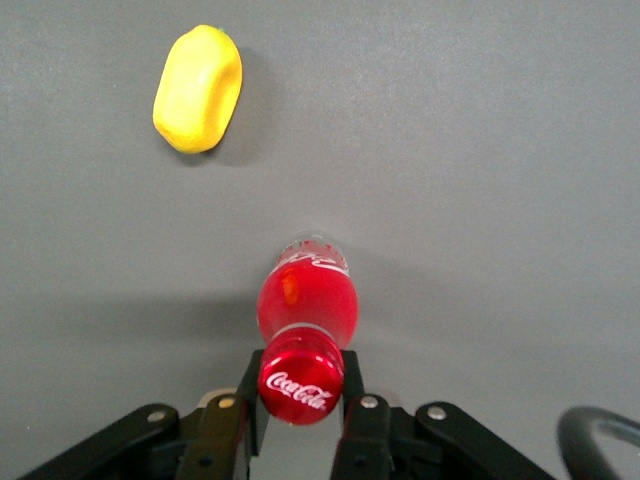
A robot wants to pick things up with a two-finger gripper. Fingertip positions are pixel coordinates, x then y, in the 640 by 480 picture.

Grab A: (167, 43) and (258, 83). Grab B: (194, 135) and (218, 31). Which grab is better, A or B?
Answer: A

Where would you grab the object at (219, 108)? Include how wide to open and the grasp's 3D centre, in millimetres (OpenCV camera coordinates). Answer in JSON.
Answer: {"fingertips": [[151, 126], [253, 56]], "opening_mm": 85, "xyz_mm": [-84, -103, 264]}

